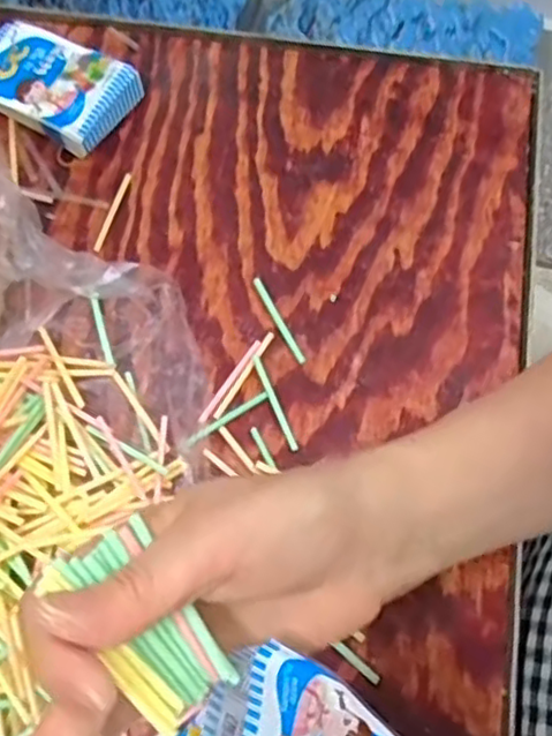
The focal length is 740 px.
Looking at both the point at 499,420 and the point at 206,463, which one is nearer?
the point at 499,420

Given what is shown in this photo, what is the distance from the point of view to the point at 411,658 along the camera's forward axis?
14.88 inches

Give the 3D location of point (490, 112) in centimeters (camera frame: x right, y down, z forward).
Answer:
(14.8, -17.7, 51.2)

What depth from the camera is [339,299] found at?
458mm

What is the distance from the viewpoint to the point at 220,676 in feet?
0.826

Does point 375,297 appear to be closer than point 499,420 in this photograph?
No

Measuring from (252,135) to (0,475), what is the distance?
0.908 feet

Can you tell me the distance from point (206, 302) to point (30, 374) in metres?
0.113

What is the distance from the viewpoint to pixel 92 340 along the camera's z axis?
44.5 centimetres

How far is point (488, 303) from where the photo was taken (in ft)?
1.498

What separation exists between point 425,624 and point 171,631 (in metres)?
0.178

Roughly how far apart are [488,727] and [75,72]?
0.463m

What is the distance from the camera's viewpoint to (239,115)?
515 mm

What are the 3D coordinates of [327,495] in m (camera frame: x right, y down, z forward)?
(0.018, 0.043, 0.253)

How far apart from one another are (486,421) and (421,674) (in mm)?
156

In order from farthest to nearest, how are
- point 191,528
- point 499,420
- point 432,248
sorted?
1. point 432,248
2. point 499,420
3. point 191,528

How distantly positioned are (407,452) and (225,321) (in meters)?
0.203

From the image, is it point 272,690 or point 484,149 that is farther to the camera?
point 484,149

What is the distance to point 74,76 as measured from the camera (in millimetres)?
495

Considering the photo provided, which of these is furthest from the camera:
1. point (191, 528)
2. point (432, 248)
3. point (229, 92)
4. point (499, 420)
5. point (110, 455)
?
point (229, 92)

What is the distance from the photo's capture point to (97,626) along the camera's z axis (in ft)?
0.727

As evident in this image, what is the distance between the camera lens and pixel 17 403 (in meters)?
0.426

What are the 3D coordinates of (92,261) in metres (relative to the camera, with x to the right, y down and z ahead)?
(-0.112, -0.065, 0.450)
